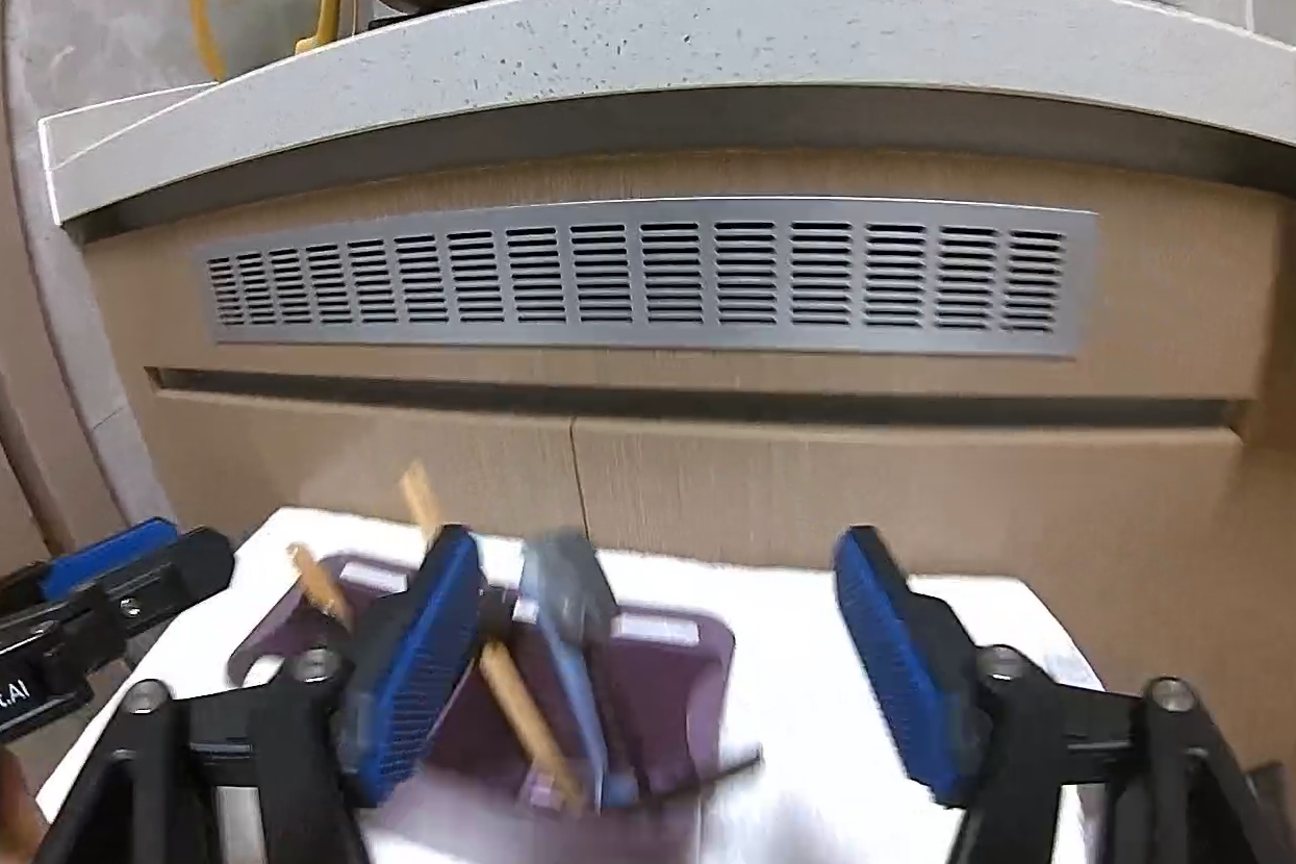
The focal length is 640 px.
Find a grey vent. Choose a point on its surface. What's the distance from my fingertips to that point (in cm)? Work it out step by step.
Where the fingertips would meet: pixel (662, 542), depth ≈ 12.9 cm
Grey vent: pixel (899, 276), depth ≈ 30.0 cm
Ahead = object depth - fingertip depth = 30.0 - 12.9 = 17.1 cm
Right of the fingertips ≈ 12.0 cm
Down from the fingertips ≈ -8.1 cm
Straight-line distance = √(ahead² + right² + down²) = √(17.1² + 12.0² + (-8.1)²) = 22.4 cm
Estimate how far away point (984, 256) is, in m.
0.286
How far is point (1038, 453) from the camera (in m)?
0.321
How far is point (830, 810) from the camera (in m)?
0.229
